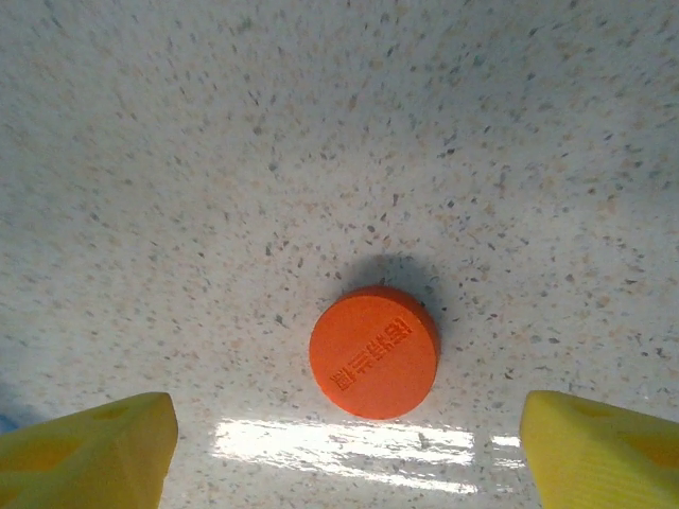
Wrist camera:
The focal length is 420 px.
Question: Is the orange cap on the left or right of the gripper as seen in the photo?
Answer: right

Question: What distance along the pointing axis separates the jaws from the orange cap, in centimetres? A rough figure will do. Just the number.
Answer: 6

